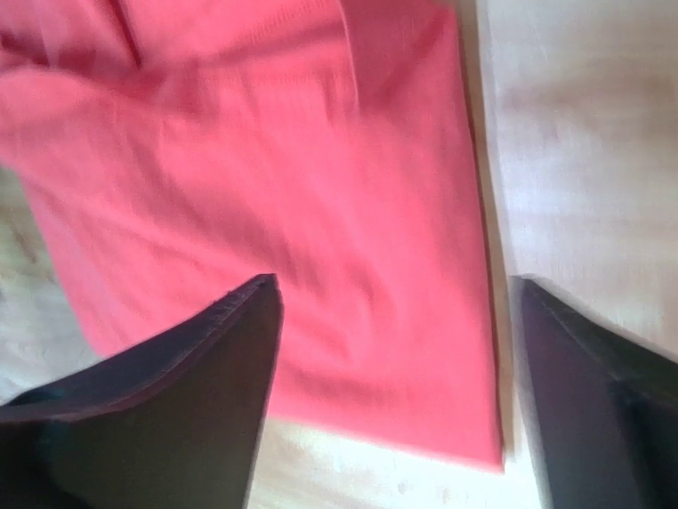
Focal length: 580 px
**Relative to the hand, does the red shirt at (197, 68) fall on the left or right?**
left

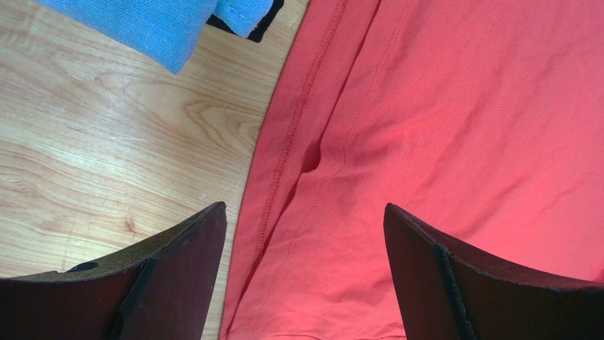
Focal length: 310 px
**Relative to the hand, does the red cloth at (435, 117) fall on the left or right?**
right

